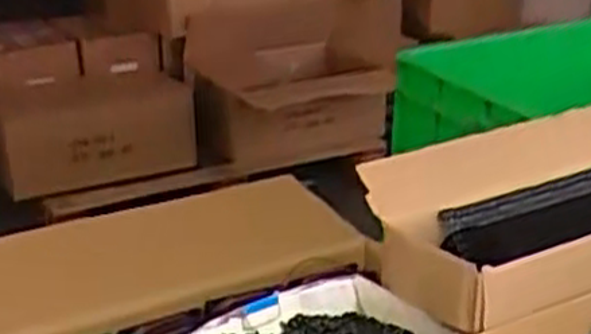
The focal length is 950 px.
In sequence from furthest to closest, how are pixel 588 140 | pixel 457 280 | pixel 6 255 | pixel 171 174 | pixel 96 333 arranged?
pixel 171 174
pixel 6 255
pixel 96 333
pixel 588 140
pixel 457 280

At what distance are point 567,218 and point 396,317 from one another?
155 mm

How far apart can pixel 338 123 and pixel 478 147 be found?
1.95m

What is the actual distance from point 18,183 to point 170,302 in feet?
4.88

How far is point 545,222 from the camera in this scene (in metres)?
0.70

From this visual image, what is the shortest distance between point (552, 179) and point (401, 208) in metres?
0.14

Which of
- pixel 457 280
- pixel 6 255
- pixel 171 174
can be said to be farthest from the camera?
pixel 171 174

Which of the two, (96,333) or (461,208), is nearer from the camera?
(461,208)

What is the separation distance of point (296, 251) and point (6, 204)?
61.34 inches

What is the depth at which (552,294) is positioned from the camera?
61.6cm

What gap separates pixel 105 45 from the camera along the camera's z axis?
2622 millimetres

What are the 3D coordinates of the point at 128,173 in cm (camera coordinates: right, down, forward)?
(-43.0, 1.6, 248.0)

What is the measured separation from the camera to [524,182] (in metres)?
0.72

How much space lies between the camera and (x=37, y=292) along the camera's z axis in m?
1.07

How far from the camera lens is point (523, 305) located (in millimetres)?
607

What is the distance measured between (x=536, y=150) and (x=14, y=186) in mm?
1864

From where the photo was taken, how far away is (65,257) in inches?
41.08

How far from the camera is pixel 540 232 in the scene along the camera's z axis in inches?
27.43

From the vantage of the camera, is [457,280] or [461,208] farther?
[461,208]

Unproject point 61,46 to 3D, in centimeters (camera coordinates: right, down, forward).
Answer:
(-61.6, -31.7, 254.5)

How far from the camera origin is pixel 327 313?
2.189ft

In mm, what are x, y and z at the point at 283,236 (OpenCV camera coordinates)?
(-14, 80, 1093)

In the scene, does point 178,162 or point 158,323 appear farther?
point 178,162
